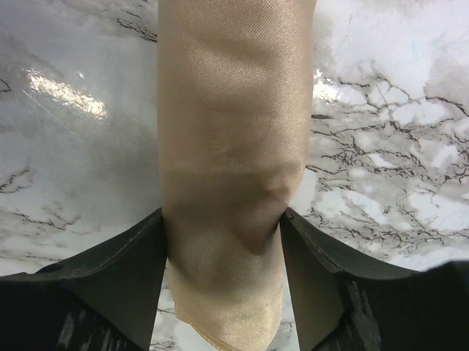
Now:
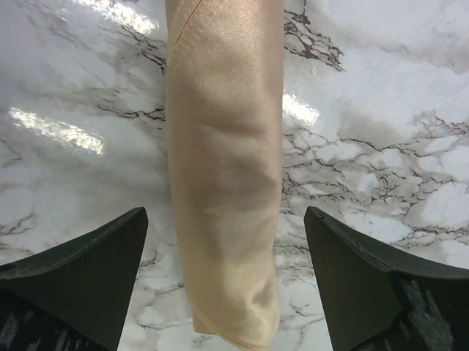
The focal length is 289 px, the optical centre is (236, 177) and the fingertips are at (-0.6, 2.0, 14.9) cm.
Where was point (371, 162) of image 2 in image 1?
[455, 131]
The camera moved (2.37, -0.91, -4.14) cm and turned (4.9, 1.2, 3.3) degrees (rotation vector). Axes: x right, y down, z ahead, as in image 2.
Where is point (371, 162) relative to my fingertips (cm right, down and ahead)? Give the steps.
Same point in image 1: (455, 131)
Lens distortion: small
Corrected for the turn = (455, 131) rotated by (-4.9, -1.2, -3.3) degrees = (441, 145)
Shift in x = 441 - 371 = 70 px
Pixels from centre = 441 - 236 = 205 px
Depth = (focal length · move right - pixels from centre · move ahead) / shift = (289 · 2.37 - 205 · (-4.14)) / 70 = (684.93 - (-848.7)) / 70 = 1533.63 / 70 = 21.9 cm
Right of the camera = (x - centre x) · depth / focal length = (371 - 236) · 21.9 / 289 = 10.2 cm
Down from the camera = (y - centre y) · depth / focal length = (162 - 177) · 21.9 / 289 = -1.1 cm
Offset = (right, down, depth) - fingertips = (10.2, -1.1, 21.9) - (-0.6, 2.0, 14.9) = (10.8, -3.1, 7.0) cm
Between the fingers? no
